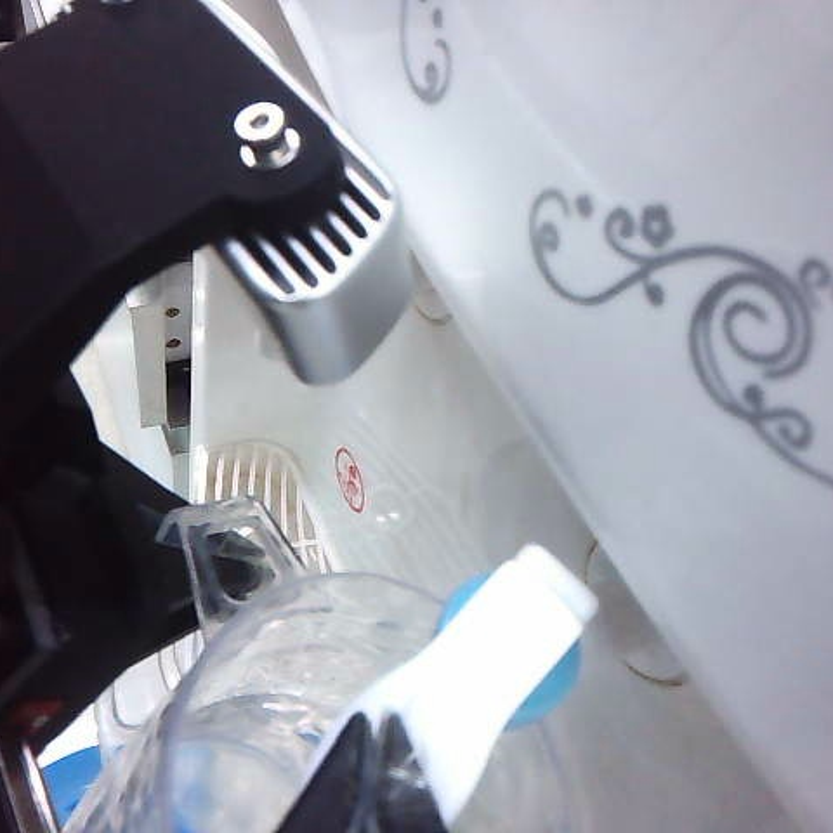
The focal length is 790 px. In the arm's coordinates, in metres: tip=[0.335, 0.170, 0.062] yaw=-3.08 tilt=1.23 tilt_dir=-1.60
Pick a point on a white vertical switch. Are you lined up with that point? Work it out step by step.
White vertical switch: pixel (476, 667)
Spot straight below the gripper: (368, 721)
Error right in the picture ≈ 0.014 m
Error up in the picture ≈ 0.008 m
Picture right, in the arm's axes = (cos(yaw), sin(yaw)) = (cos(-3.08), sin(-3.08)) = (-0.998, -0.062)
Picture up, in the arm's axes = (-sin(yaw), cos(yaw)) = (0.062, -0.998)
Move = error right * picture right + error up * picture up = 0.014 * (-0.998, -0.062) + 0.008 * (0.062, -0.998) = (-0.013, -0.009) m
Target = tip + move = (0.335, 0.170) + (-0.013, -0.009) = (0.322, 0.161) m
Length of the move = sqrt((-0.013)^2 + (-0.009)^2) = 0.016 m
Lined up (within 0.02 m)? 0.016 < 0.02, so yes
